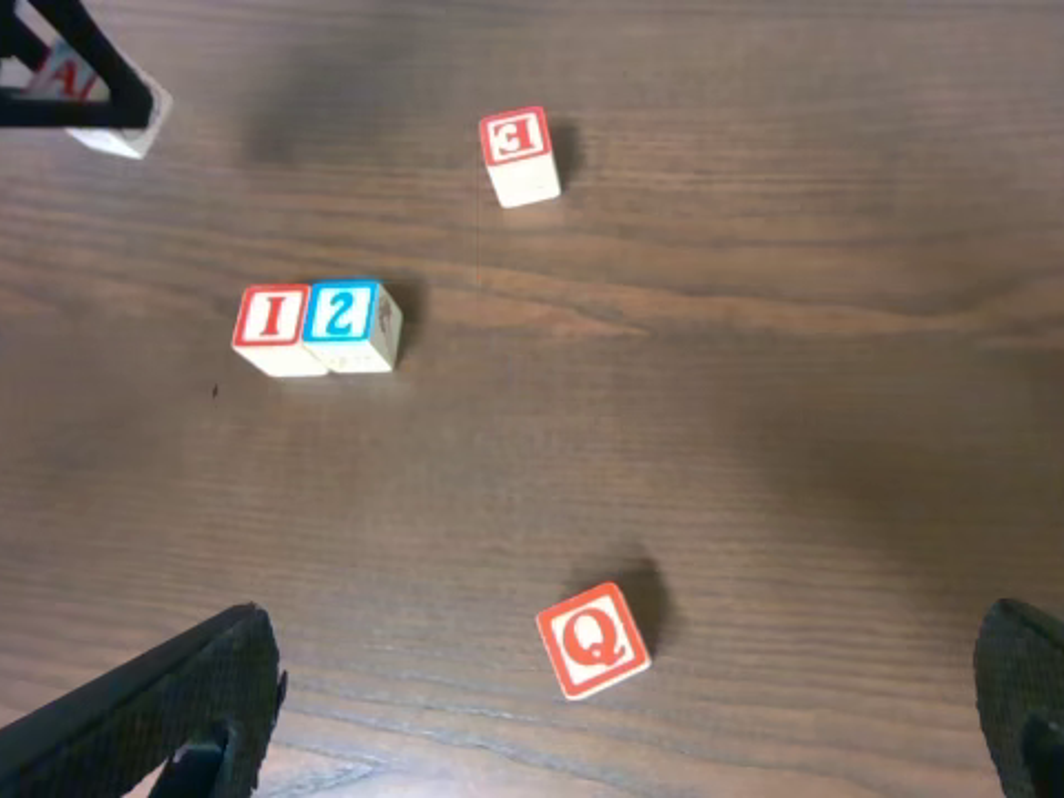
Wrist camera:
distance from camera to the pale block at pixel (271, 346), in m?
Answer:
0.30 m
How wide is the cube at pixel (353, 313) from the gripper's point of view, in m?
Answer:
0.04 m
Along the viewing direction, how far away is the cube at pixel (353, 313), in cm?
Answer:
30 cm
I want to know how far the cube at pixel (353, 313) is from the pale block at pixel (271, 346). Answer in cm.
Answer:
4 cm
